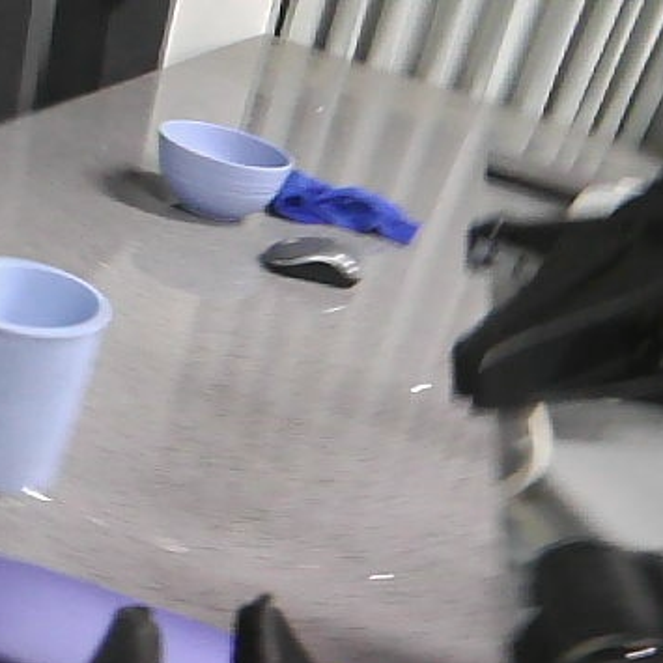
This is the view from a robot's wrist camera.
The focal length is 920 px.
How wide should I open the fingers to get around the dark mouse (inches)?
A gripper closing on the dark mouse needs an opening of about 1.8 inches.

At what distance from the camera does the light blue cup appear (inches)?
From where the picture was taken, the light blue cup is about 18.1 inches away.

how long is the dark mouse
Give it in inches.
The longest side of the dark mouse is approximately 3.6 inches.

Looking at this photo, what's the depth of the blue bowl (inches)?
The blue bowl sits 37.3 inches from the camera.

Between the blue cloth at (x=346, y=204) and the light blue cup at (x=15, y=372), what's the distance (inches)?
Measured in 3D, the distance from the blue cloth to the light blue cup is 29.5 inches.

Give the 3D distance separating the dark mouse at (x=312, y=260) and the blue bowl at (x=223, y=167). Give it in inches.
The vector from the dark mouse to the blue bowl has a length of 5.6 inches.

